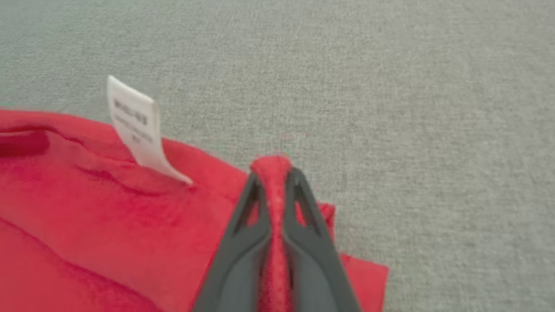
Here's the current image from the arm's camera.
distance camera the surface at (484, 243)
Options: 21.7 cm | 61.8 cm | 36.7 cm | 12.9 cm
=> 12.9 cm
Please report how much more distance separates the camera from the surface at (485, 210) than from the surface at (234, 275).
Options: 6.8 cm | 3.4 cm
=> 6.8 cm
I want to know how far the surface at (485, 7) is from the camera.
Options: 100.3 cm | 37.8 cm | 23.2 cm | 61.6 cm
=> 23.2 cm
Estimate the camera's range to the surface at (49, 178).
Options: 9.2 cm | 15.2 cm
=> 15.2 cm
